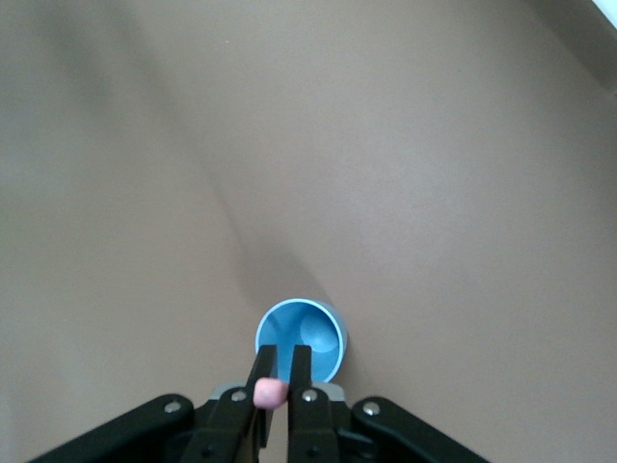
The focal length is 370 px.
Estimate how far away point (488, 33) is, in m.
0.421
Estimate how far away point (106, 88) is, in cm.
52.4
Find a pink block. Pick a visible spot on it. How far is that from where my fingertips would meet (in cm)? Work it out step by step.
Where the fingertips would meet: at (286, 368), depth ≈ 16.4 cm
Pink block: at (269, 392), depth ≈ 12.1 cm
Ahead = object depth − fingertip depth = 12.1 − 16.4 = -4.3 cm
Right of the fingertips ≈ -0.3 cm
Down from the fingertips ≈ -0.8 cm
Total distance = √(ahead² + right² + down²) = √((-4.3)² + (-0.3)² + (-0.8)²) = 4.4 cm
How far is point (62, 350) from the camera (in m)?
0.482
